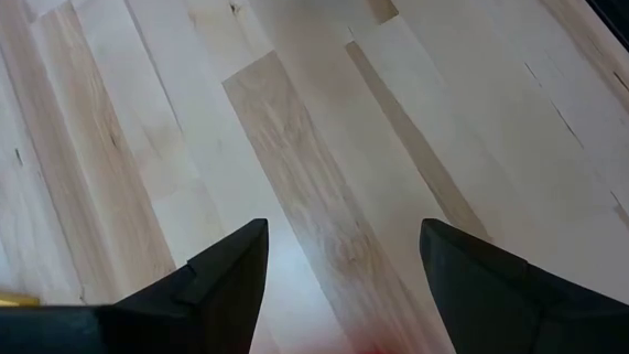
Operator: Work out how much farther the spot at (234,56) lies from the camera than the spot at (467,65) does. Use m.
Robot: 0.035 metres
Operator: The spot at (202,78) or the spot at (407,306), farther from camera?
Robot: the spot at (202,78)
Operator: What depth does the camera see the spot at (253,21) at? Use m.
Robot: 0.263 metres
Operator: What's the straight distance from the spot at (582,46) over to the spot at (397,341)? Use m.
Robot: 0.211 metres
Operator: The spot at (582,46) — depth? Use m.
Robot: 0.215 metres
Operator: I want to know how far the spot at (397,341) is from the camera. Use m.
Robot: 0.215 metres
Operator: Using depth, how far is the spot at (467,65) from the spot at (234,56)? Use m.
Robot: 0.162 metres
Operator: The spot at (202,78) and the spot at (407,306): distance? Use m.
Robot: 0.212 metres
